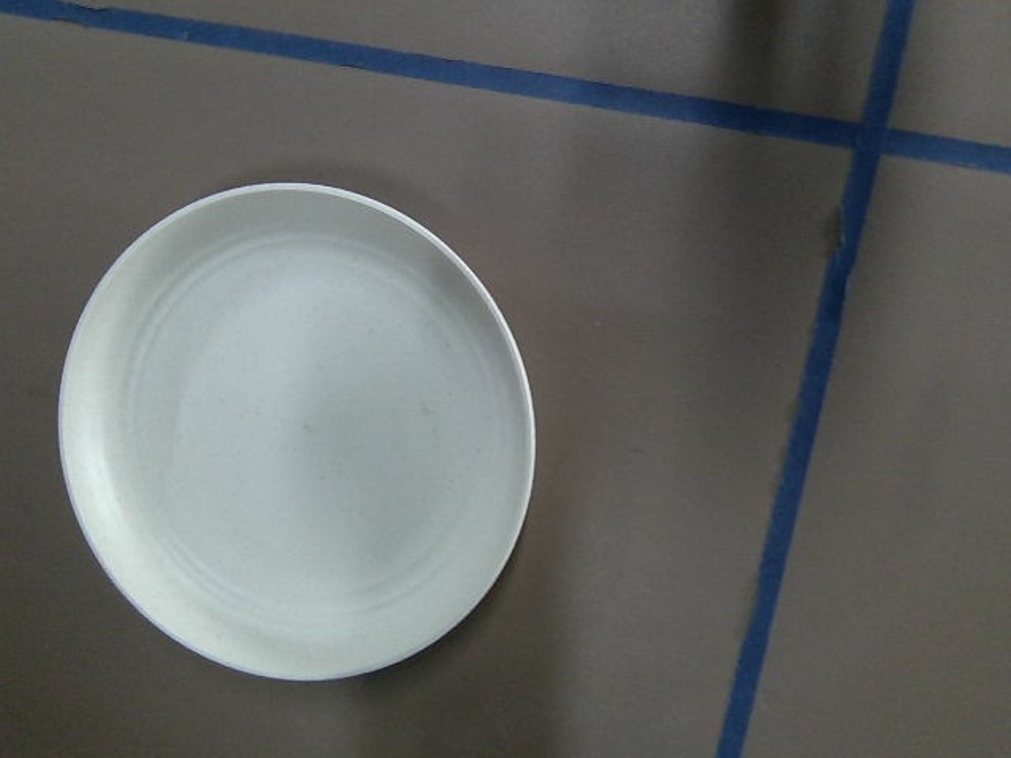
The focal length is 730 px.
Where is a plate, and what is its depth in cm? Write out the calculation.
Location: (296, 411)
Edges: (296, 183), (296, 678)
Apparent span = 678 - 183 = 495 px
Physical span: about 20.5 cm
Distance from the camera = focal length * physical span / apparent span = 730 * 20.5 / 495 = 30.2 cm
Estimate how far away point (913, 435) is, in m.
0.287
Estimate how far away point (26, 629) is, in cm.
34.6
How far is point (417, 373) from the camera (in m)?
0.307
